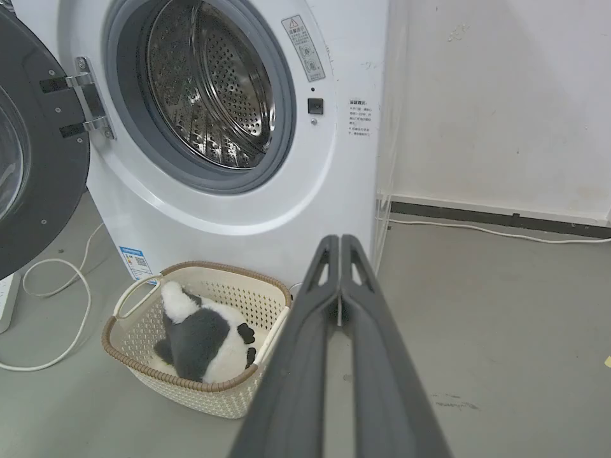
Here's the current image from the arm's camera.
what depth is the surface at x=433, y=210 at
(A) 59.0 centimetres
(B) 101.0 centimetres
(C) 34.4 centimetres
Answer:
B
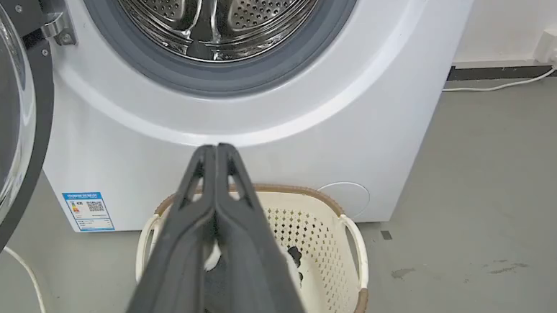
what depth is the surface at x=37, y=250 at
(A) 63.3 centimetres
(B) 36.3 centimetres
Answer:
A
